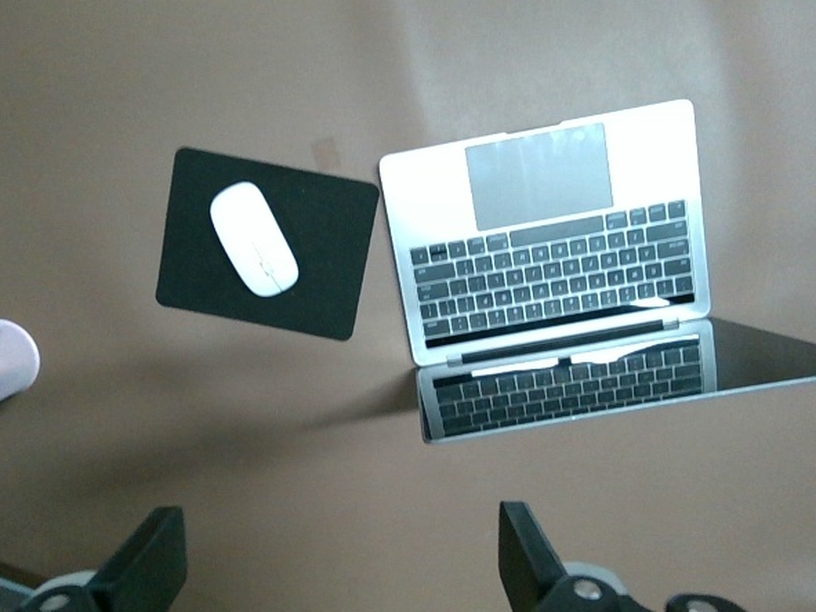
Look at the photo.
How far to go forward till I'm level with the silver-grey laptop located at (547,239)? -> about 370 mm
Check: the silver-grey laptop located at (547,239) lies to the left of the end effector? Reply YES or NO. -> NO
